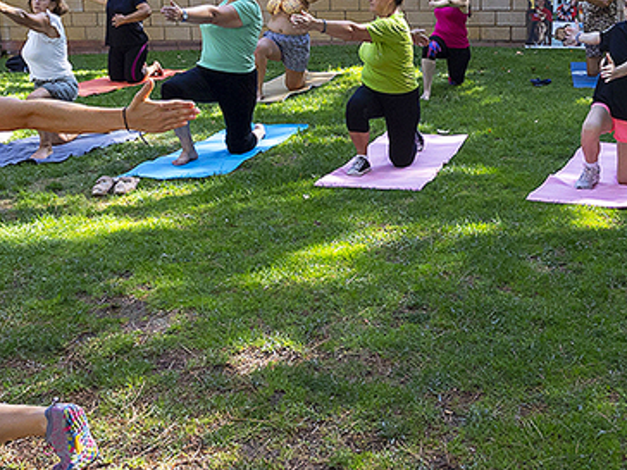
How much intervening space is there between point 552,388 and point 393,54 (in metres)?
3.85

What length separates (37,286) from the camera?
4.84 m

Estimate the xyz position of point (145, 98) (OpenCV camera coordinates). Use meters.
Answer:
(-0.54, -0.44, 2.79)

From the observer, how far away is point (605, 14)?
971 centimetres

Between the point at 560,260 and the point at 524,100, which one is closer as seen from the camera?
the point at 560,260

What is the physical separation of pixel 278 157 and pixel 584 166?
8.57 feet

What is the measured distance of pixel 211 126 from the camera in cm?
881

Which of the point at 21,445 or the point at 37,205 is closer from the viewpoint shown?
the point at 21,445

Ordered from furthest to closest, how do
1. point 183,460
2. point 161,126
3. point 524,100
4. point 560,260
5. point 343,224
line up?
point 524,100
point 343,224
point 560,260
point 183,460
point 161,126

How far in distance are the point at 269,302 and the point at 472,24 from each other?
1038 centimetres

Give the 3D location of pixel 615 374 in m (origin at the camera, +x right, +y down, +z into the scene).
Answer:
(1.27, 0.58, 3.56)

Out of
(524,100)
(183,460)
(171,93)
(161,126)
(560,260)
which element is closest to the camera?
(161,126)

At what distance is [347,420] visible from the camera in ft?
11.1

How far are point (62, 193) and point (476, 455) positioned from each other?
4.49 metres

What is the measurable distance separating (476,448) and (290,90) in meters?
7.58

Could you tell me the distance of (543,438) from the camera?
3.16 metres

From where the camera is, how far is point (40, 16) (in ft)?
25.8

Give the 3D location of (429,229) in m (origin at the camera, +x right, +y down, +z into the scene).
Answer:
(0.74, -0.04, 5.39)

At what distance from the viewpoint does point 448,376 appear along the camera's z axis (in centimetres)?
364

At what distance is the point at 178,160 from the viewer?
7.44m

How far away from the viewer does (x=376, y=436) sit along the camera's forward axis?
10.7 feet

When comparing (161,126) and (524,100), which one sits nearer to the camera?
(161,126)

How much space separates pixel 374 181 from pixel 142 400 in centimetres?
333
